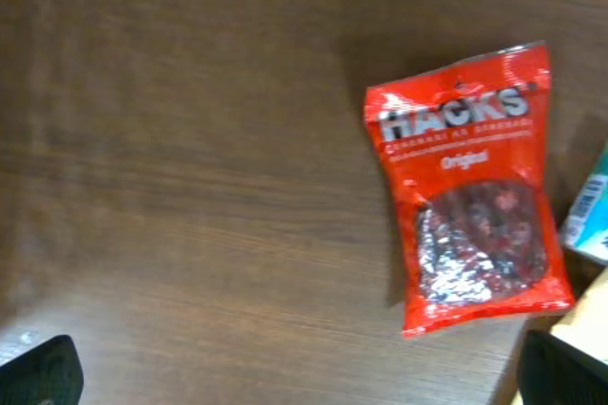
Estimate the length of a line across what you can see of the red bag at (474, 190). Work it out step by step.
Actual size ~ 15.6 cm
Endpoints: (452, 64), (497, 314)
Apparent size = sqrt((497 - 452)**2 + (314 - 64)**2) = 254 px
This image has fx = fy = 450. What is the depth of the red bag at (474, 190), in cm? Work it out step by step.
Distance = focal length * actual size / apparent size = 450 * 15.6 / 254 = 27.6 cm
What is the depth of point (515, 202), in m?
0.265
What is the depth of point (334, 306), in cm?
30.6
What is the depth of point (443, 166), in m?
0.261
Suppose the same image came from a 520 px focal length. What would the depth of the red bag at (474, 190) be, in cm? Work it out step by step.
Distance = focal length * actual size / apparent size = 520 * 15.6 / 254 = 31.9 cm
